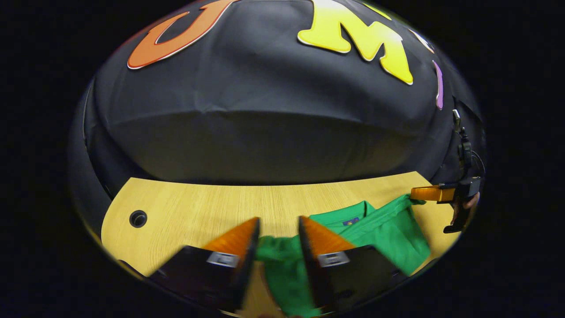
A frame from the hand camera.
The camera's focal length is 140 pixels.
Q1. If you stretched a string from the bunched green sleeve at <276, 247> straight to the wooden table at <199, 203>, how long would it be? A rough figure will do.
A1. About 17 centimetres.

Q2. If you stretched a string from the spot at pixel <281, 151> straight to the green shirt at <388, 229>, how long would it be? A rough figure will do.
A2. About 28 centimetres.

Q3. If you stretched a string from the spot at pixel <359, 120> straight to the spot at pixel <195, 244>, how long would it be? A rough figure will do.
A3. About 39 centimetres.

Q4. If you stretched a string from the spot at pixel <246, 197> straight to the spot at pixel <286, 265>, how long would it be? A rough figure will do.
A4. About 16 centimetres.

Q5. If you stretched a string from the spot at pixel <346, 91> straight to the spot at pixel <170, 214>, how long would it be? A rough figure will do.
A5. About 42 centimetres.

